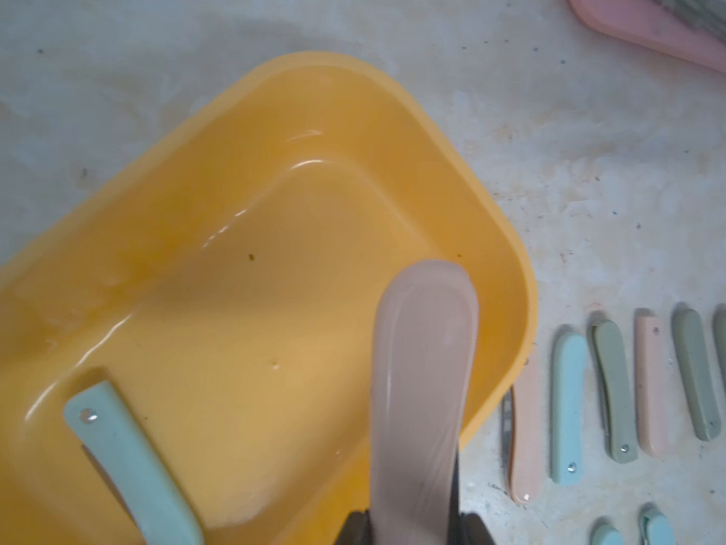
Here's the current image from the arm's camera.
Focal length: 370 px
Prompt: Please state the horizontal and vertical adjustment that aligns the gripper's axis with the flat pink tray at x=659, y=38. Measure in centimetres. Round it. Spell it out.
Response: Twenty centimetres to the right; fourteen centimetres up

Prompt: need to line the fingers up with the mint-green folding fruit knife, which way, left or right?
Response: Left

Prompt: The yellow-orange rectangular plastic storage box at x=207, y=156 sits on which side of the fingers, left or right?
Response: Left

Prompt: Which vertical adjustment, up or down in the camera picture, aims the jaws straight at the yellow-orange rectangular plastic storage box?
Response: Up

